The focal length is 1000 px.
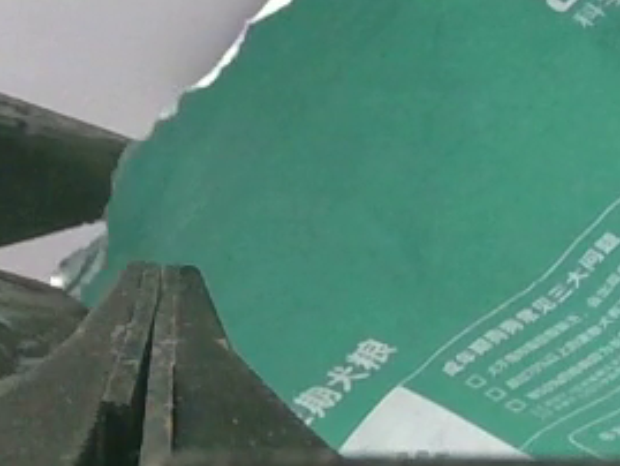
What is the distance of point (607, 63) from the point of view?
0.520 ft

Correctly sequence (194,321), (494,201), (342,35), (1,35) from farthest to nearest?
(1,35)
(494,201)
(342,35)
(194,321)

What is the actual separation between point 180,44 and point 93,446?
72.7cm

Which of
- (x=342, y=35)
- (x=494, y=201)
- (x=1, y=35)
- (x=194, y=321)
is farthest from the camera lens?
(x=1, y=35)

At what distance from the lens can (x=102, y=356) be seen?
102mm

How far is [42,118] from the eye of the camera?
7.11 inches

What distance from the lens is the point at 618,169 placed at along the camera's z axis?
0.562ft

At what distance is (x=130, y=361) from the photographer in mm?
101

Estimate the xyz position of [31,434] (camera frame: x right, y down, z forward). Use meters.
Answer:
(-0.023, 0.016, 0.081)

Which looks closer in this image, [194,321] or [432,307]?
[194,321]

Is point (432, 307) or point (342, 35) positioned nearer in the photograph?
point (342, 35)

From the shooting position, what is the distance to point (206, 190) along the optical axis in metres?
0.155

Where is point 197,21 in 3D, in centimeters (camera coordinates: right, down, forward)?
(-9.0, -16.7, 77.8)

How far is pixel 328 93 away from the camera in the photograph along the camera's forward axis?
0.494 feet

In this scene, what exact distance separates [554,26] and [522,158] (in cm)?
2.3

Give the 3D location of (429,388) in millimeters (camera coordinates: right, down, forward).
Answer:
(22, 29, 196)

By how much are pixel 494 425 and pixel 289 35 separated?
0.098 metres

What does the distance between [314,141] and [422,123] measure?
0.018m

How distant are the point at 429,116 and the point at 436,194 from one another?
16mm

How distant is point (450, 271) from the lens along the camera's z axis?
17.9 centimetres

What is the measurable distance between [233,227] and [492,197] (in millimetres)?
44

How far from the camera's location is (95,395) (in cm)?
9.1

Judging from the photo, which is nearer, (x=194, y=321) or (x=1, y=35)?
(x=194, y=321)
